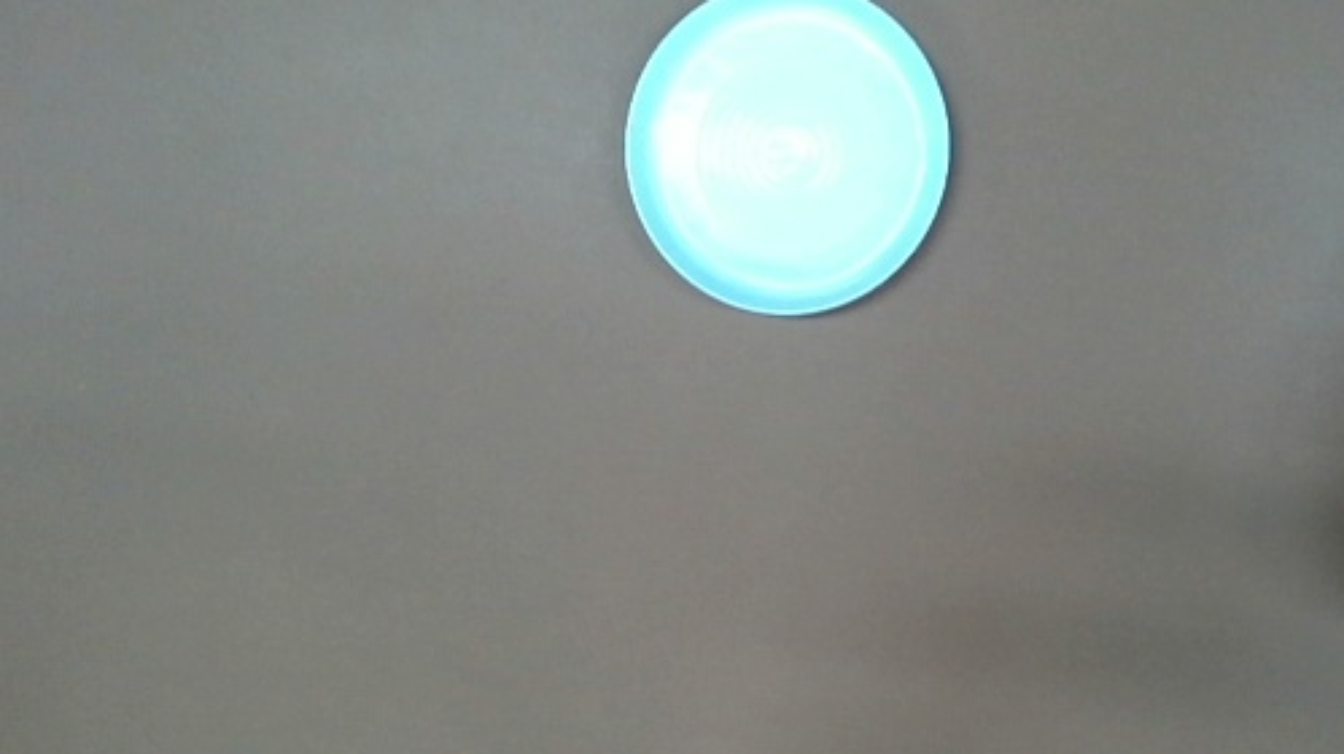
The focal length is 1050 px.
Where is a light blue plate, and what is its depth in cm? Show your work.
Position in the image: (785, 117)
Edges: (670, 263), (904, 29)
Size in the image = sqrt((904 - 670)^2 + (263 - 29)^2) = 331 px
Actual size: about 18.7 cm
Depth = focal length * actual size / size in the image = 1050 * 18.7 / 331 = 59.3 cm
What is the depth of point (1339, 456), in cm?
61.6
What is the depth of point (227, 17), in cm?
62.1
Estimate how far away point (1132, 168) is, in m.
0.597
